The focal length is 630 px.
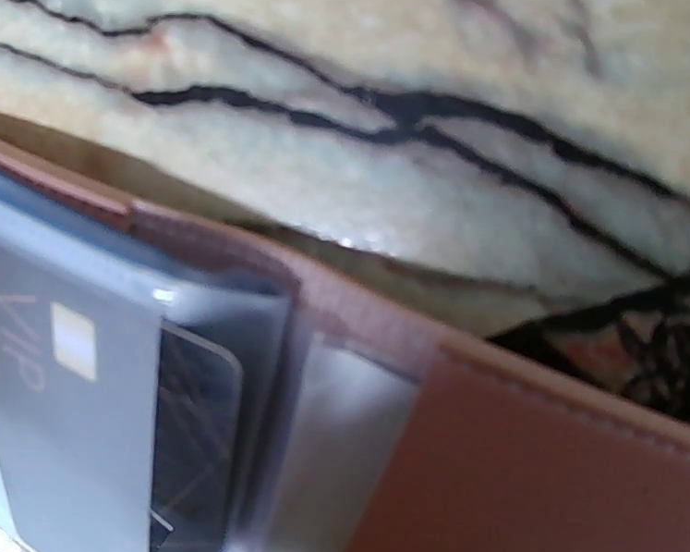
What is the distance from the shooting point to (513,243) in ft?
0.227

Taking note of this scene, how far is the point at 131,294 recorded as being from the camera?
3.00 inches

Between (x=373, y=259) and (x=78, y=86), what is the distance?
4.9 centimetres

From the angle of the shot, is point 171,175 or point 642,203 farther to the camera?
point 171,175

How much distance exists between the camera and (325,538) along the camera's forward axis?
0.289 ft

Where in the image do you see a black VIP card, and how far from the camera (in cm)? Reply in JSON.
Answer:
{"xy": [29, 349], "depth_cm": 9.0}

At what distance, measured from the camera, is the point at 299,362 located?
7.9cm

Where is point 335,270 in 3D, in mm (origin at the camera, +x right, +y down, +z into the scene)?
(-1, -1, 74)

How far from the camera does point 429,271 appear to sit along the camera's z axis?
0.074m

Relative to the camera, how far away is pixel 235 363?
7.6 cm

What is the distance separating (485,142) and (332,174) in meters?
0.019

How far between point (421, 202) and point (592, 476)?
3.9 cm

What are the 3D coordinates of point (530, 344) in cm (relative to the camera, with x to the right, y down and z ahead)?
(2.3, 0.8, 7.3)

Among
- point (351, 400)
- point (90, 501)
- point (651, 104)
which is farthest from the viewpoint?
point (90, 501)

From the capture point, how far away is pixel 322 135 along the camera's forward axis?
0.072 m

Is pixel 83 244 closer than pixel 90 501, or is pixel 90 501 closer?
pixel 83 244

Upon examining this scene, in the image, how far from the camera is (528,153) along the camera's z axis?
6.4 centimetres

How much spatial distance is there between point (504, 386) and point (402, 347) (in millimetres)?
13
